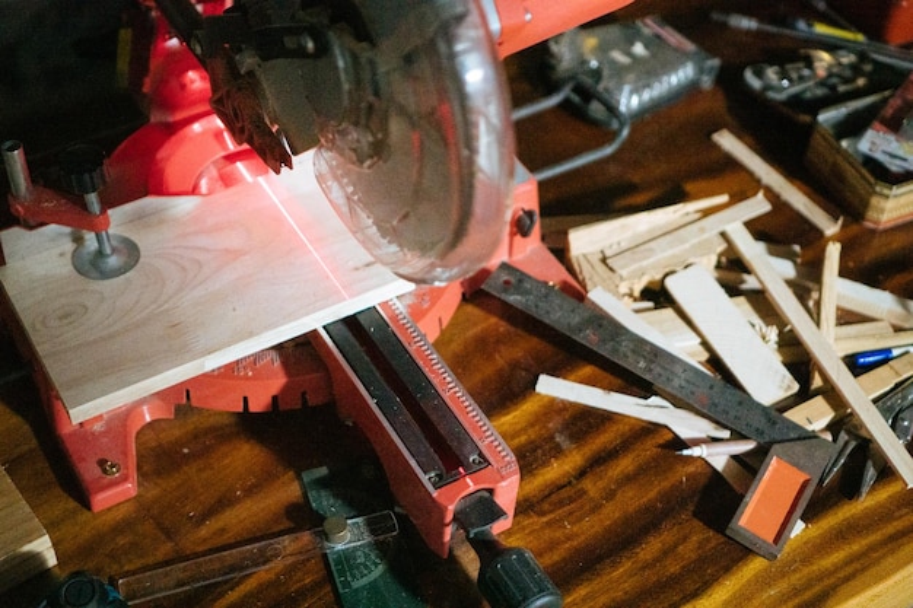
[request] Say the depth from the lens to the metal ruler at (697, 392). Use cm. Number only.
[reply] 118.3
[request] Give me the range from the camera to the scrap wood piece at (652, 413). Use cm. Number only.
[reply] 118.6
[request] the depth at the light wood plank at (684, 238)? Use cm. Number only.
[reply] 129.5
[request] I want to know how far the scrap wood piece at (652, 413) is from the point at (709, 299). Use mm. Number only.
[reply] 119
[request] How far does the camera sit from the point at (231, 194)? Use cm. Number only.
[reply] 118.0
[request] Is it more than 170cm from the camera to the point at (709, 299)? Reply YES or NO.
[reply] NO
